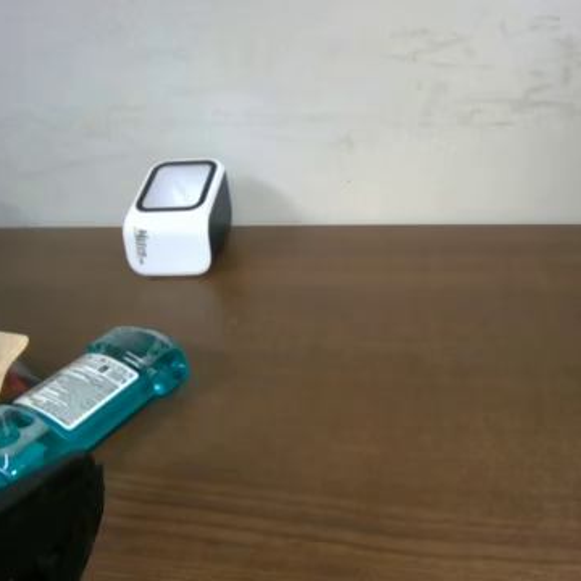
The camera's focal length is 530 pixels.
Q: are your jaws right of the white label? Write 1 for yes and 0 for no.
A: 1
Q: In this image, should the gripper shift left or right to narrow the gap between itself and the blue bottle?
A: left
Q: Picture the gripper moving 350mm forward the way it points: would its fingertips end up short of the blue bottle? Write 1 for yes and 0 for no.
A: 0
